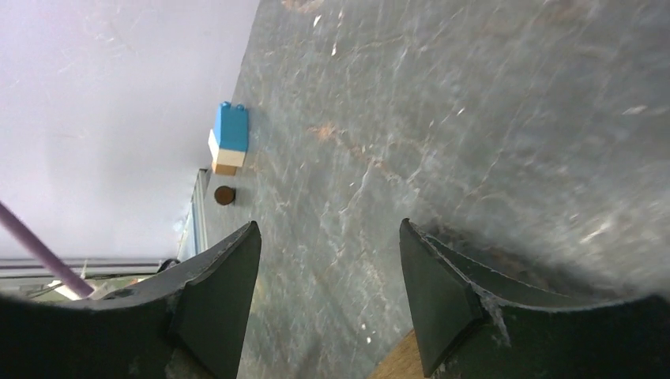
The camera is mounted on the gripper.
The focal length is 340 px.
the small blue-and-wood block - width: 4 centimetres
